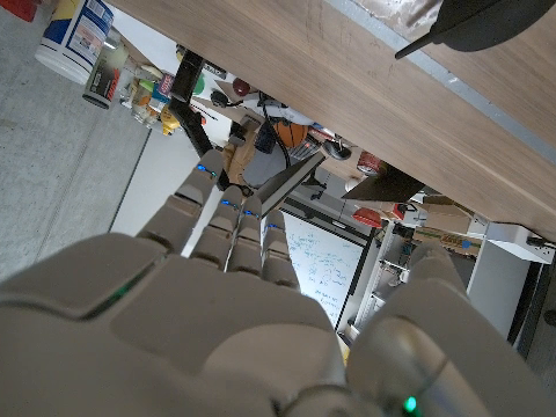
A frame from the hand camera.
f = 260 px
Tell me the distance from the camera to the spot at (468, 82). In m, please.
0.269
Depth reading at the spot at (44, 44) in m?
0.675
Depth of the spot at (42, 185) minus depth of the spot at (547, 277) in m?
-0.281
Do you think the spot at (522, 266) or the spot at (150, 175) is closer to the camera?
spot at (522, 266)
